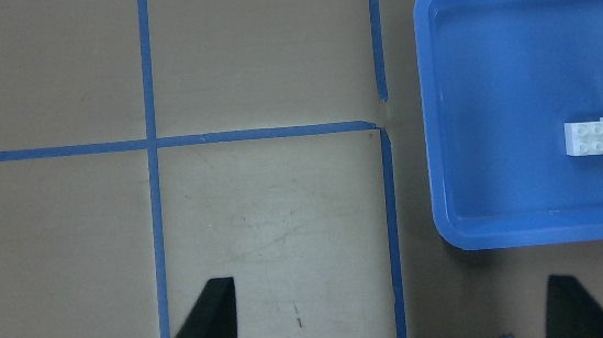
Measured at the fingertips, my distance to the block seen at 584,136 is 399 mm.
